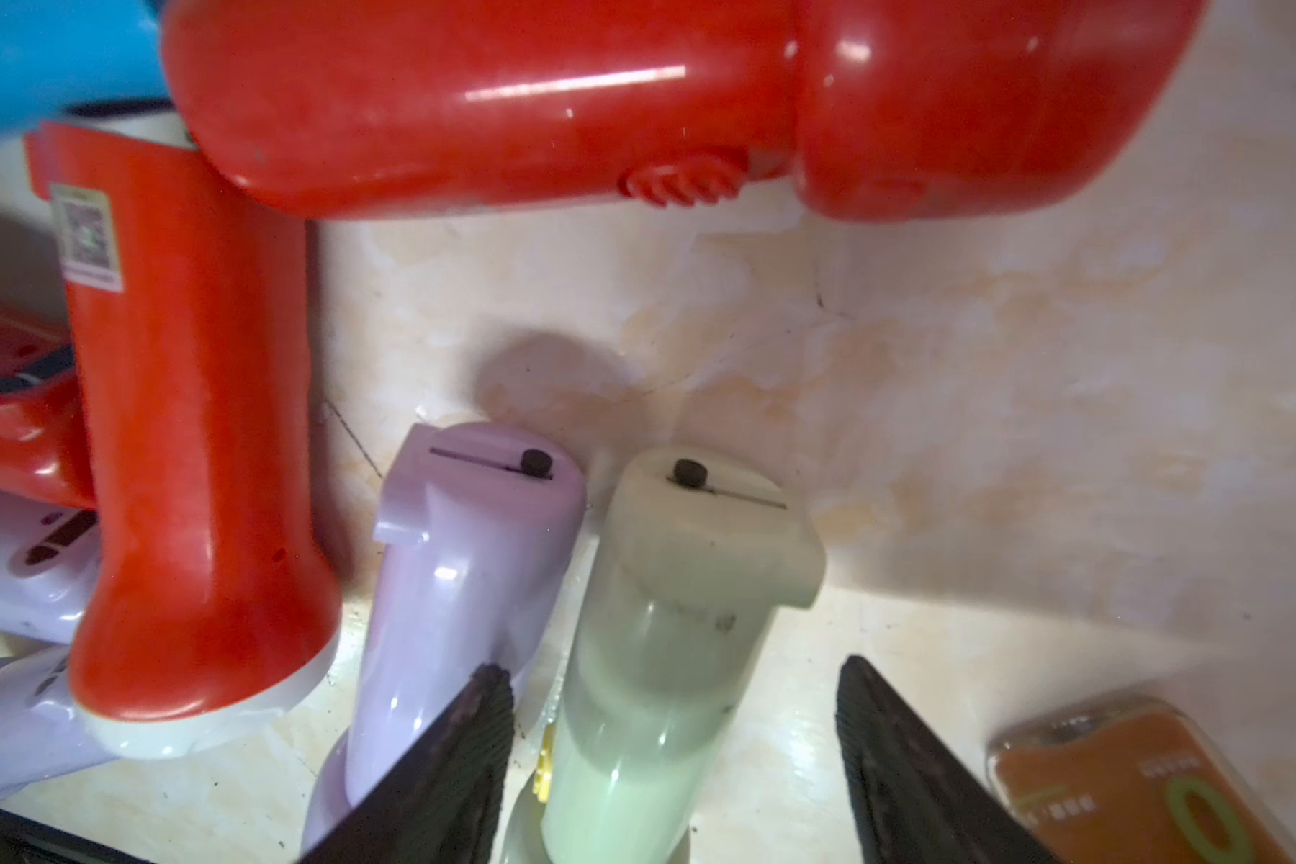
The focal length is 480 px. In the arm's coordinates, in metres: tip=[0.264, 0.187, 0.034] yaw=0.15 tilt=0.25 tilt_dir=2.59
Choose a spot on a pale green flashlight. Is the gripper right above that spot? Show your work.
Pale green flashlight: at (674, 592)
Spot straight below the gripper: (677, 691)
Offset right in the image ≈ 0.001 m
Offset up in the image ≈ 0.027 m
Image right, in the arm's axes = (cos(yaw), sin(yaw)) = (cos(0.15), sin(0.15)) = (0.989, 0.149)
Image up, in the arm's axes = (-sin(yaw), cos(yaw)) = (-0.149, 0.989)
Move = offset right × image right + offset up × image up = 0.001 × (0.989, 0.149) + 0.027 × (-0.149, 0.989) = (-0.003, 0.027) m
Goal = tip + move = (0.264, 0.187) + (-0.003, 0.027) = (0.261, 0.214) m
Length of the move = √((-0.003)² + 0.027²) = 0.027 m
Lined up (within 0.02 m)? 0.027 ≥ 0.02, so no
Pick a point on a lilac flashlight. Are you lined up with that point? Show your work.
Lilac flashlight: at (464, 553)
Spot straight below the gripper: (677, 691)
Offset right in the image ≈ -0.037 m
Offset up in the image ≈ 0.029 m
Image right, in the arm's axes = (cos(yaw), sin(yaw)) = (cos(0.15), sin(0.15)) = (0.989, 0.149)
Image up, in the arm's axes = (-sin(yaw), cos(yaw)) = (-0.149, 0.989)
Move = offset right × image right + offset up × image up = -0.037 × (0.989, 0.149) + 0.029 × (-0.149, 0.989) = (-0.041, 0.023) m
Goal = tip + move = (0.264, 0.187) + (-0.041, 0.023) = (0.223, 0.210) m
Length of the move = √((-0.041)² + 0.023²) = 0.047 m
Lined up (within 0.02 m)? 0.047 ≥ 0.02, so no
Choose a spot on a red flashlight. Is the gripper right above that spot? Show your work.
Red flashlight: at (523, 111)
Spot straight below the gripper: (677, 691)
Offset right in the image ≈ -0.017 m
Offset up in the image ≈ 0.093 m
Image right, in the arm's axes = (cos(yaw), sin(yaw)) = (cos(0.15), sin(0.15)) = (0.989, 0.149)
Image up, in the arm's axes = (-sin(yaw), cos(yaw)) = (-0.149, 0.989)
Move = offset right × image right + offset up × image up = -0.017 × (0.989, 0.149) + 0.093 × (-0.149, 0.989) = (-0.031, 0.089) m
Goal = tip + move = (0.264, 0.187) + (-0.031, 0.089) = (0.233, 0.276) m
Length of the move = √((-0.031)² + 0.089²) = 0.094 m
Lined up (within 0.02 m)? 0.094 ≥ 0.02, so no
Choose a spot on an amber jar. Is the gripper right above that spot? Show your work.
Amber jar: at (1152, 785)
Spot straight below the gripper: (677, 691)
Offset right in the image ≈ 0.092 m
Offset up in the image ≈ -0.015 m
Image right, in the arm's axes = (cos(yaw), sin(yaw)) = (cos(0.15), sin(0.15)) = (0.989, 0.149)
Image up, in the arm's axes = (-sin(yaw), cos(yaw)) = (-0.149, 0.989)
Move = offset right × image right + offset up × image up = 0.092 × (0.989, 0.149) + (-0.015) × (-0.149, 0.989) = (0.093, -0.001) m
Goal = tip + move = (0.264, 0.187) + (0.093, -0.001) = (0.357, 0.186) m
Length of the move = √(0.093² + (-0.001)²) = 0.093 m
Lined up (within 0.02 m)? 0.093 ≥ 0.02, so no
